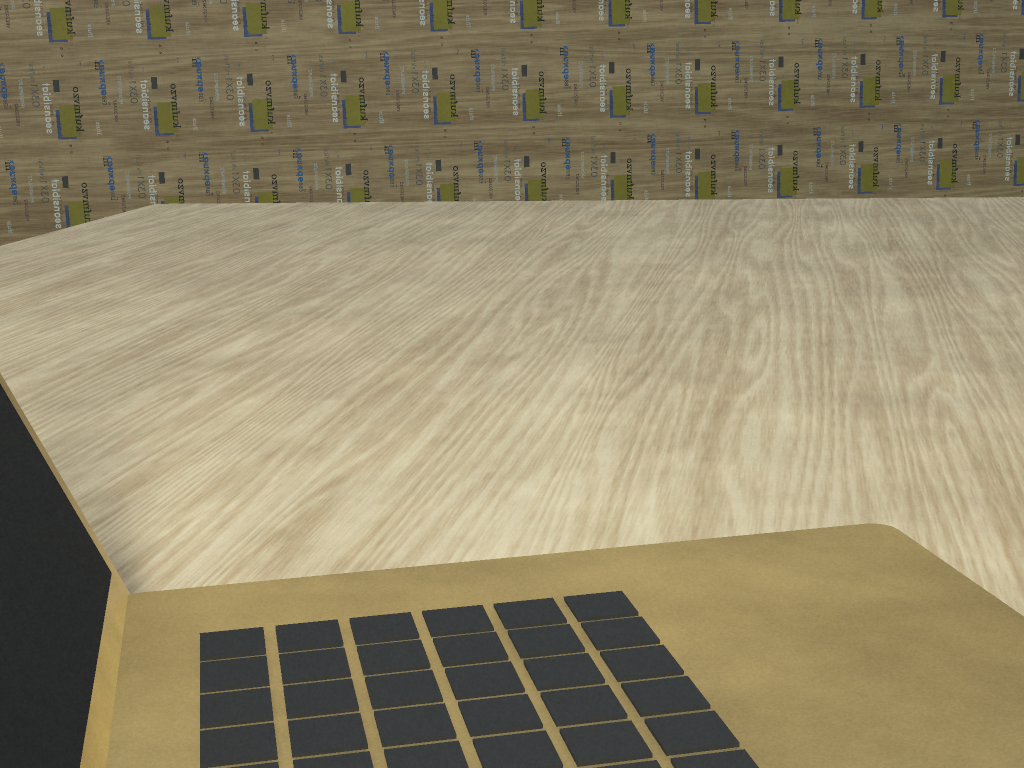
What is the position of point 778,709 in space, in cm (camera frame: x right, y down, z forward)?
(5.9, 7.2, 33.3)

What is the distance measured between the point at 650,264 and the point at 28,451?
71.5cm

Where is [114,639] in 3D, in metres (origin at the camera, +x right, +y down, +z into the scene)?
(-0.099, 0.064, 0.375)

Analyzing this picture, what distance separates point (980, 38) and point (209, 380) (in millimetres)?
2967

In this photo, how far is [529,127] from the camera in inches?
125.44

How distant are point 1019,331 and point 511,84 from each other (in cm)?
245.8

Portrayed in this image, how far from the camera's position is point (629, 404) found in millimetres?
660

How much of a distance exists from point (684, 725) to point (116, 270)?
0.855m

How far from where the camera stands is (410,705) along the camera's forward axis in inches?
13.39

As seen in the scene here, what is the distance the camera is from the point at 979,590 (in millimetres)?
399

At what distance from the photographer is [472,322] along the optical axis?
2.820 ft

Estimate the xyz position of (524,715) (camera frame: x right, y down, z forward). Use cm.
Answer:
(0.3, 7.3, 33.1)

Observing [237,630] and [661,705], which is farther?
[237,630]

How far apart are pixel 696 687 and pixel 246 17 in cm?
285.9

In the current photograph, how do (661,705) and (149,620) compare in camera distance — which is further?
(149,620)

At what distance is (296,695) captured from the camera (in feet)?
1.131

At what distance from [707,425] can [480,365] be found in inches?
6.32

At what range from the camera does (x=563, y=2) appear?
314.4 centimetres

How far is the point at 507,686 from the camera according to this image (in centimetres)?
34.6

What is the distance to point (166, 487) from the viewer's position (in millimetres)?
556
